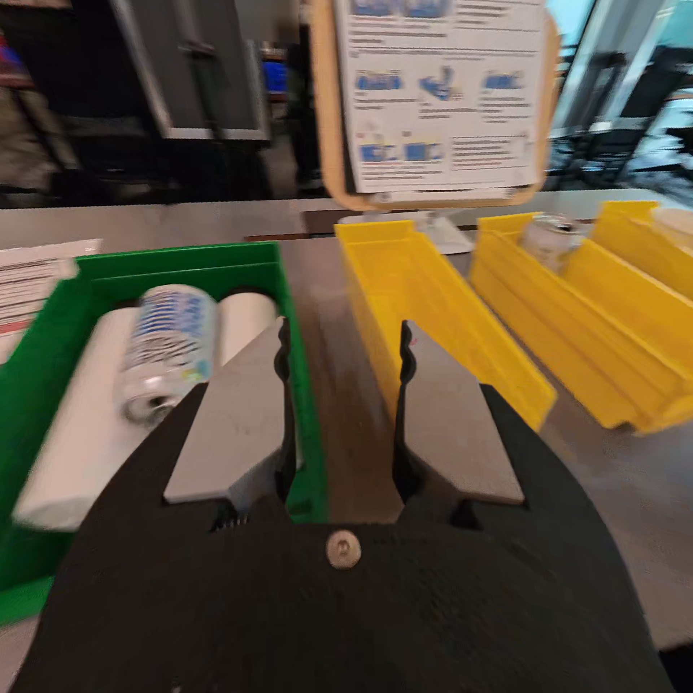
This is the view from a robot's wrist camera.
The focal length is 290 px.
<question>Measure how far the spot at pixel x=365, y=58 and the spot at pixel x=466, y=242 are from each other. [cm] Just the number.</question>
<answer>32.6</answer>
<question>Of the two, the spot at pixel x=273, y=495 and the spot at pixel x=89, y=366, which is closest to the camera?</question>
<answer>spot at pixel x=273, y=495</answer>
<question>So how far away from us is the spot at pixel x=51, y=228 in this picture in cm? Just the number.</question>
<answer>53.1</answer>
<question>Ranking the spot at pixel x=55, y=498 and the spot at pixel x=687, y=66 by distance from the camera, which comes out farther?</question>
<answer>spot at pixel x=687, y=66</answer>
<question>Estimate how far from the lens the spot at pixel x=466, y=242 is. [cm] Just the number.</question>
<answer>55.5</answer>
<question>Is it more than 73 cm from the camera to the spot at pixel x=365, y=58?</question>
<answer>Nope.</answer>
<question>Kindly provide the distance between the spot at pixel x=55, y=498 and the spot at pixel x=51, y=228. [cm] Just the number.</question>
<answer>59.2</answer>
